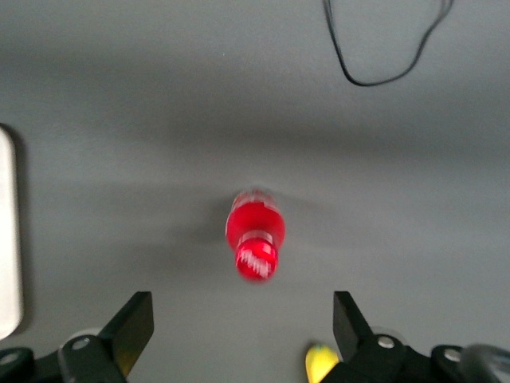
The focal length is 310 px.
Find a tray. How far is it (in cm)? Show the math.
Location: (6, 238)
Edge pixels: (11, 139), (11, 333)
Size in pixels = 333 − 139 = 194 px
Actual size ≈ 23.8 cm
Depth = focal length × actual size / size in pixels = 310 × 23.8 / 194 = 38.0 cm
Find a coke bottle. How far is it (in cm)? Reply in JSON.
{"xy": [255, 236], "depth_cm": 20.1}
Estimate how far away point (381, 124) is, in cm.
36.6
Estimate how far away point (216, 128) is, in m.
0.358
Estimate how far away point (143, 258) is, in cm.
37.4
